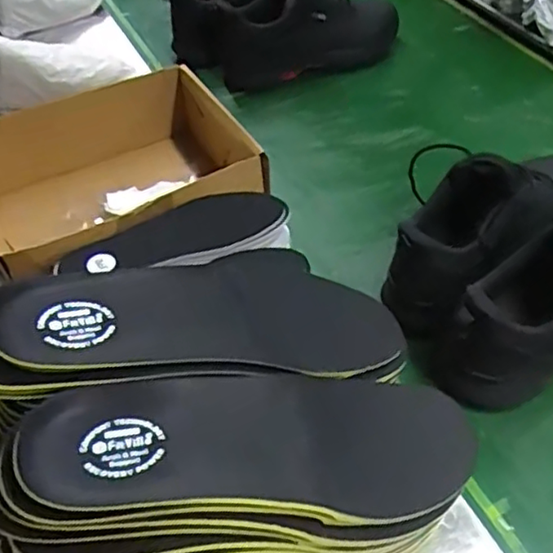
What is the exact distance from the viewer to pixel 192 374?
388 mm

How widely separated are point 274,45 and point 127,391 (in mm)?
674

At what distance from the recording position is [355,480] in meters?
0.375

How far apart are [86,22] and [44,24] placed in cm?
6.5

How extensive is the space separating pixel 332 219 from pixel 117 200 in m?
0.254

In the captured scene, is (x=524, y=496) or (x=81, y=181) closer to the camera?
(x=524, y=496)

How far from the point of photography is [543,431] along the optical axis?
55.8 centimetres

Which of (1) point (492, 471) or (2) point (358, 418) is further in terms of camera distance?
(1) point (492, 471)

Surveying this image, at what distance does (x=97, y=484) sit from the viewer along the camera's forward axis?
0.335 metres

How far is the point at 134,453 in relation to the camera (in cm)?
35.0

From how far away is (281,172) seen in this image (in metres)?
0.811

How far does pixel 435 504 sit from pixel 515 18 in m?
0.880

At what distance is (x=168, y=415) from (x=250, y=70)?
67.3cm

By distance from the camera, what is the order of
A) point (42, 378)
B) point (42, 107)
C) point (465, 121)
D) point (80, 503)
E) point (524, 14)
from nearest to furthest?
point (80, 503)
point (42, 378)
point (42, 107)
point (465, 121)
point (524, 14)

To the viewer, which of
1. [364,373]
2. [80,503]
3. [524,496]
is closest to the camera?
[80,503]

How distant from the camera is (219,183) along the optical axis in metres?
0.617

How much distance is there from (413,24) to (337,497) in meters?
0.891

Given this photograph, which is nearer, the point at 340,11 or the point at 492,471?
the point at 492,471

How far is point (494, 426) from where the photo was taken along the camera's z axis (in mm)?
562

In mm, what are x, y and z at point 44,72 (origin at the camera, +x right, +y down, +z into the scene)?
(-264, -233, 730)

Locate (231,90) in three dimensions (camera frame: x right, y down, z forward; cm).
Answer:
(-6.7, -27.8, 93.7)

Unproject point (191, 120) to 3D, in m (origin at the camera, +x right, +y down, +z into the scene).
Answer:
(-0.103, -0.190, 0.768)

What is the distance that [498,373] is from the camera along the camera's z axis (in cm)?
54.6
